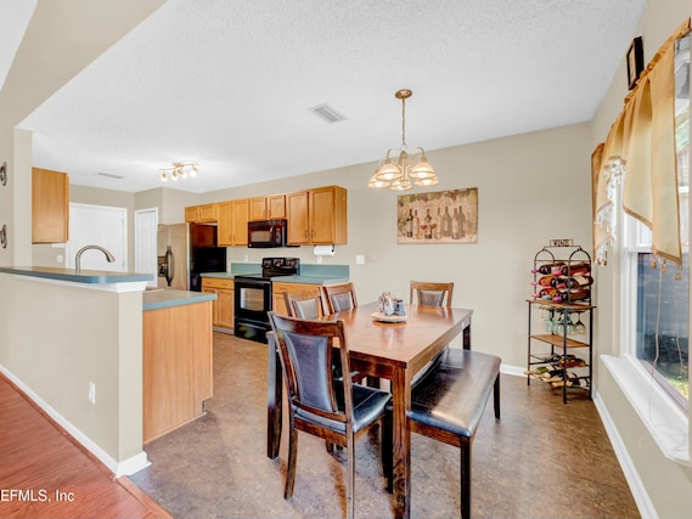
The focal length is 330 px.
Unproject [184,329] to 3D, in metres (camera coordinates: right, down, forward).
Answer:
(-1.13, 0.49, 2.23)

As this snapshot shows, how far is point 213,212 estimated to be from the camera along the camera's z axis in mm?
5448

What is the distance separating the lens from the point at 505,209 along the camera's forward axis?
11.1ft

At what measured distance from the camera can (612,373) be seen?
2.12 meters

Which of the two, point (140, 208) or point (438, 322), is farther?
point (140, 208)

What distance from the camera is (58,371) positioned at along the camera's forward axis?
221cm

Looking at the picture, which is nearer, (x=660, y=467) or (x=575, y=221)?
(x=660, y=467)

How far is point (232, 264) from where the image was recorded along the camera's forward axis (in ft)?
18.6

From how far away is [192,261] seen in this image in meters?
5.11

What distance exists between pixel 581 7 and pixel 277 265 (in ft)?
13.6

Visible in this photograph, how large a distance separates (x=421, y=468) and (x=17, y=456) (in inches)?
94.4

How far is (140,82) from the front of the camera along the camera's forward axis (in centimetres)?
217

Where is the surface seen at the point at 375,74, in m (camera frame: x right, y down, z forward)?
(0.19, -1.22, 2.17)

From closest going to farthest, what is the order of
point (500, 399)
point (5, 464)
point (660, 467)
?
point (660, 467), point (5, 464), point (500, 399)

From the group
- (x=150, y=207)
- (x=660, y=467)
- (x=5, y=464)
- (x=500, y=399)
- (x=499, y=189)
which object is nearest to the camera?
(x=660, y=467)

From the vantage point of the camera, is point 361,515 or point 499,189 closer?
point 361,515

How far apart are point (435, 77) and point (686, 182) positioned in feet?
4.78

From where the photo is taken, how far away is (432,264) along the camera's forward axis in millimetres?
3766

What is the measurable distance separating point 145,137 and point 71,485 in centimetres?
291

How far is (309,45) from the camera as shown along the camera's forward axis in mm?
1866

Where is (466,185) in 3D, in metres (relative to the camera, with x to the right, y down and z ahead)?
(1.28, -0.79, 3.56)

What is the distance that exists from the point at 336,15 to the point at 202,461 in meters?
2.55

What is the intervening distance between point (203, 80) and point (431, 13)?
1486 mm
